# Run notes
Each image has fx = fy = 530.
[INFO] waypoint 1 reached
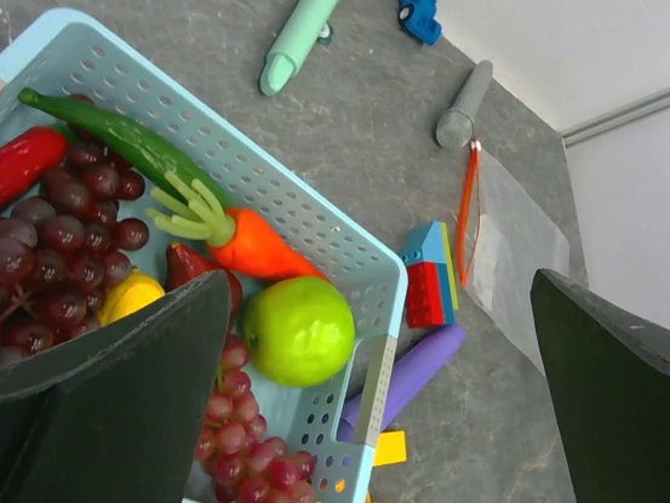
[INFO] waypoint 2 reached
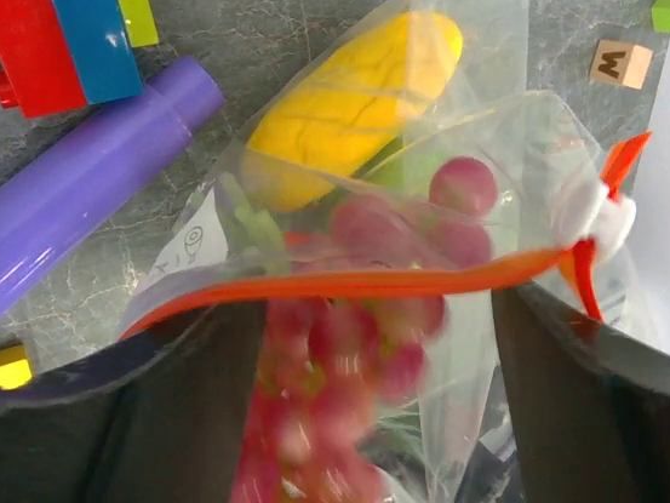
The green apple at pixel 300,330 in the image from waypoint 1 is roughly 73 mm across.
